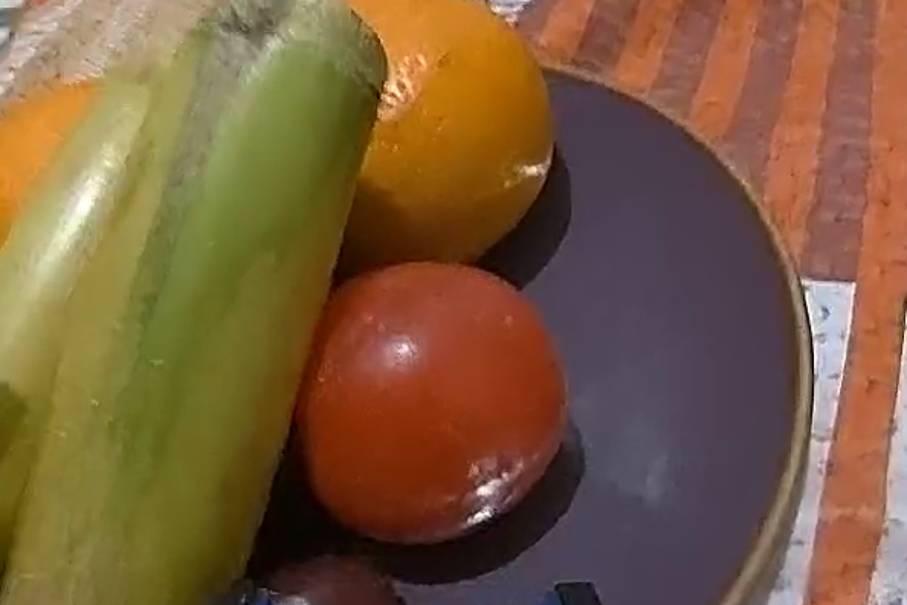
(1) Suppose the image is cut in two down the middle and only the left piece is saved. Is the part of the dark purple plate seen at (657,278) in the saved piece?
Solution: no
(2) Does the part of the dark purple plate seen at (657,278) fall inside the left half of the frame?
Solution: no
